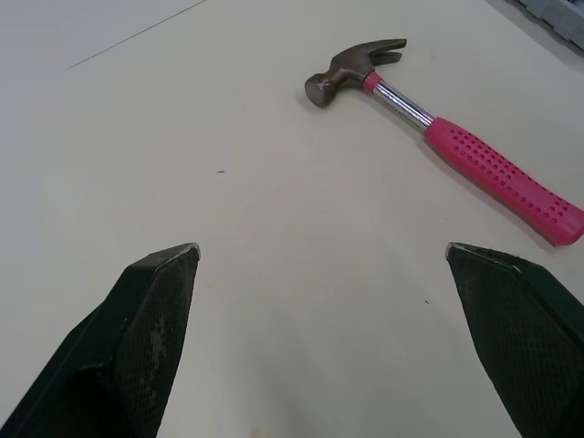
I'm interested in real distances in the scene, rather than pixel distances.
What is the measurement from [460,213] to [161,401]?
18.4 centimetres

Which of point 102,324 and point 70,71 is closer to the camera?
point 102,324

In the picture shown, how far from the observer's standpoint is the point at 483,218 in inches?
8.01

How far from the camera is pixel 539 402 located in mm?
65

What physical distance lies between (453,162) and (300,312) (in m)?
0.128

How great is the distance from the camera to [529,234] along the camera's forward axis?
0.657 feet

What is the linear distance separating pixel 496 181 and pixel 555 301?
0.160 m

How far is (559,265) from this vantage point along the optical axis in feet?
0.637

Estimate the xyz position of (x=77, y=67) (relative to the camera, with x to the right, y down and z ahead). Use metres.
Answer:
(-0.157, -0.110, 0.258)

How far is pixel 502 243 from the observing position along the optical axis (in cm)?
19.8

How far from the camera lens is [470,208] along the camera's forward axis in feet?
0.675

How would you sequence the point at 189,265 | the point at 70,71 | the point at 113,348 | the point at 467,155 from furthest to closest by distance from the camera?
the point at 70,71 > the point at 467,155 > the point at 189,265 > the point at 113,348

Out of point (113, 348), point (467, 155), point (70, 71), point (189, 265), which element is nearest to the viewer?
point (113, 348)

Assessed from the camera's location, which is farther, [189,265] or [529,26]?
[529,26]

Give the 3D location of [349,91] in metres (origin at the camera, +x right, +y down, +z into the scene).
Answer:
(0.037, -0.086, 0.239)

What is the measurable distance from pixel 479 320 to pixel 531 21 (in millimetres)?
274

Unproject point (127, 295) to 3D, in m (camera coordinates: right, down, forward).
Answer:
(-0.031, 0.014, 0.066)

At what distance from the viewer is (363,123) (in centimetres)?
22.9

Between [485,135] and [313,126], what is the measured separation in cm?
10.8

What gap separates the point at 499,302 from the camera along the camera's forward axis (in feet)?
0.251

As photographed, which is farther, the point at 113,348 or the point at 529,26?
the point at 529,26

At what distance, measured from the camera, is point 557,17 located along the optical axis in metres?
0.251
